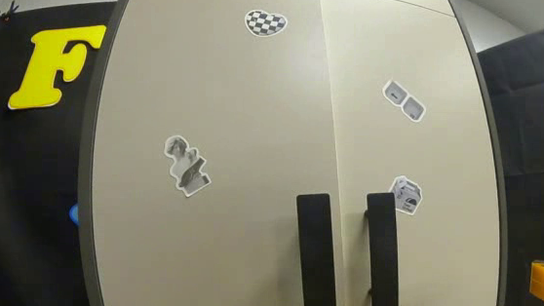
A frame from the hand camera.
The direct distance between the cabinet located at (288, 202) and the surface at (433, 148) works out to 7.7 inches.
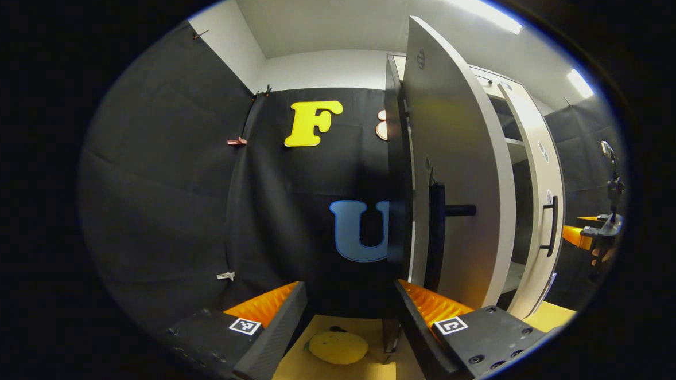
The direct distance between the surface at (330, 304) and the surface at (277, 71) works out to 66.4 inches.
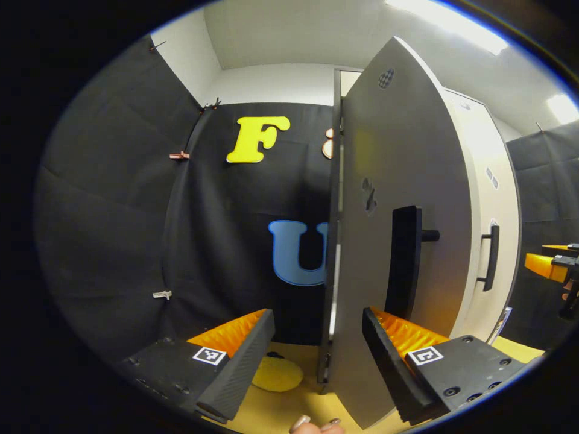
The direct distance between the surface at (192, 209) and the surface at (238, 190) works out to 9.4 inches.
